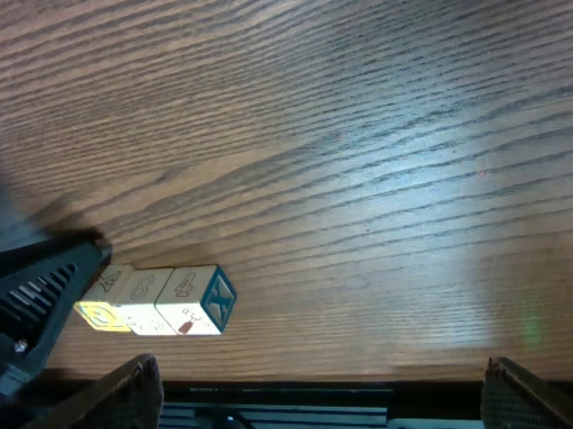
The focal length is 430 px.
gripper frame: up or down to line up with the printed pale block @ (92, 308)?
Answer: down
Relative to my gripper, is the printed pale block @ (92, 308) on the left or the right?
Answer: left
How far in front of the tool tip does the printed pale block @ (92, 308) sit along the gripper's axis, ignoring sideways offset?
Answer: 14.0 cm
